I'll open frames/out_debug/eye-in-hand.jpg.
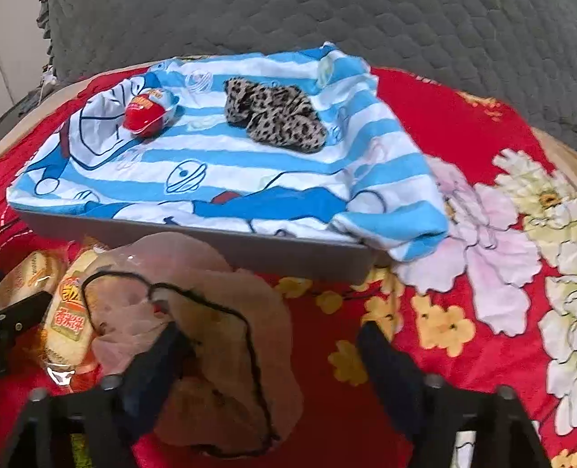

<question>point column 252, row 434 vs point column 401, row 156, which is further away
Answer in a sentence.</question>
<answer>That's point column 401, row 156.</answer>
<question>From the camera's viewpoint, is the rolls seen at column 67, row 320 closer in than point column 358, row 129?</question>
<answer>yes</answer>
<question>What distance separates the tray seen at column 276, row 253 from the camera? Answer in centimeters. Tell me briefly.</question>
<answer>About 14.3 cm.</answer>
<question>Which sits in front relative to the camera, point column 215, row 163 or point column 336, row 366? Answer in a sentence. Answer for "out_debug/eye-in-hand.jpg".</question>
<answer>Point column 336, row 366 is nearer.</answer>
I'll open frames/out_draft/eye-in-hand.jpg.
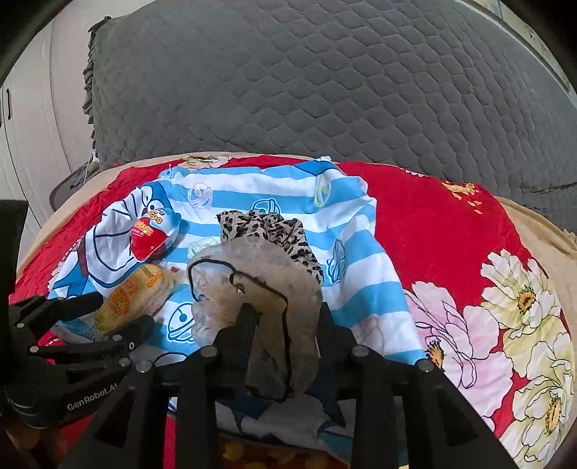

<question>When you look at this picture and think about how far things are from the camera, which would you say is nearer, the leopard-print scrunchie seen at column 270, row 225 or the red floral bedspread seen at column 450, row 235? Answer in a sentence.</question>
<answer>The leopard-print scrunchie is nearer the lens.</answer>
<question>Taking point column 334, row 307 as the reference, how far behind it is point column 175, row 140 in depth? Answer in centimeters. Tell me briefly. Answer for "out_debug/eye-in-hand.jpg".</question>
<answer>10.2 cm behind.</answer>
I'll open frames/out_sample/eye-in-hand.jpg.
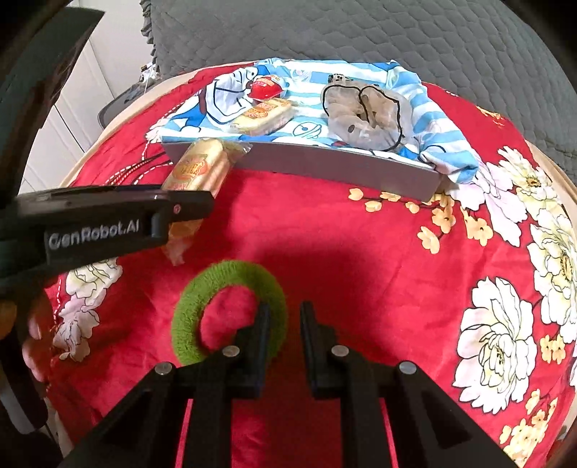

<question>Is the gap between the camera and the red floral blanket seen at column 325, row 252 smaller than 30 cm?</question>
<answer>yes</answer>
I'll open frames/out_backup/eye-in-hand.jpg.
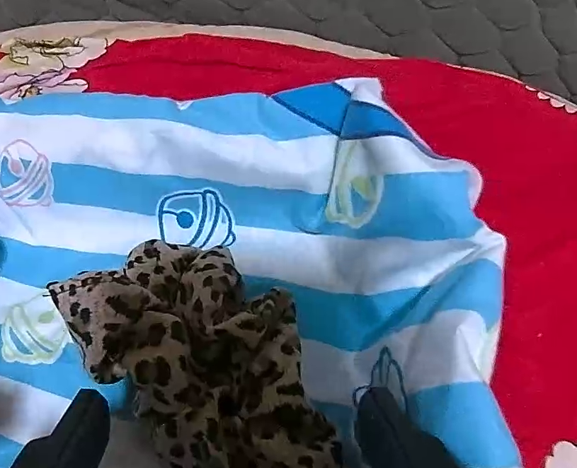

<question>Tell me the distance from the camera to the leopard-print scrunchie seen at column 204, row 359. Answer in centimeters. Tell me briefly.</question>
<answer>Approximately 11.8 cm.</answer>
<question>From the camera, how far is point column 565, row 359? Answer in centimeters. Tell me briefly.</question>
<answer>Roughly 15.5 cm from the viewpoint.</answer>
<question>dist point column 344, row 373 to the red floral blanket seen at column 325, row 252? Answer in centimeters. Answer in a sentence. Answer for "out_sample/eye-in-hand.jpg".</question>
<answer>I get 10.0 cm.</answer>
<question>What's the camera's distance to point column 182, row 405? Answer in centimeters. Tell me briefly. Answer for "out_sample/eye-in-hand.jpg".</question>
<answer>6.2 cm from the camera.</answer>
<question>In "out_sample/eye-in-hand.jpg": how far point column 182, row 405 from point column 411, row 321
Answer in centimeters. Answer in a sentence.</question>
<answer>They're about 13.7 cm apart.</answer>
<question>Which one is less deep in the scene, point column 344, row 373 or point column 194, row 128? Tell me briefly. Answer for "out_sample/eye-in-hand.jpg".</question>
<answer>Point column 344, row 373, it seems.</answer>
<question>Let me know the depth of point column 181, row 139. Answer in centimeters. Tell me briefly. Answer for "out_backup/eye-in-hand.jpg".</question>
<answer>Approximately 16.6 cm.</answer>
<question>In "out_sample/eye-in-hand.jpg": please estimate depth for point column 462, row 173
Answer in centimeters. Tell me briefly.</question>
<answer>Close to 12.8 cm.</answer>
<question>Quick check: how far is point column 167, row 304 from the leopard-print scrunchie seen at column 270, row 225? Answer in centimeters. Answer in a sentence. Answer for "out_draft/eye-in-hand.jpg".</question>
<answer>It comes to 12.0 cm.</answer>
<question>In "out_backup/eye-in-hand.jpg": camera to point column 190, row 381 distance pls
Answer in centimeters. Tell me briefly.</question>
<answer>Close to 11.4 cm.</answer>
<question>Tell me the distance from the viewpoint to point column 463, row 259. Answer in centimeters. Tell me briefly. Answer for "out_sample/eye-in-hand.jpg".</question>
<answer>About 13.4 cm.</answer>
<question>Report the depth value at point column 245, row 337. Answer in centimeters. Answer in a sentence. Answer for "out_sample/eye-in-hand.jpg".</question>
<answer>It's 9.0 cm away.</answer>
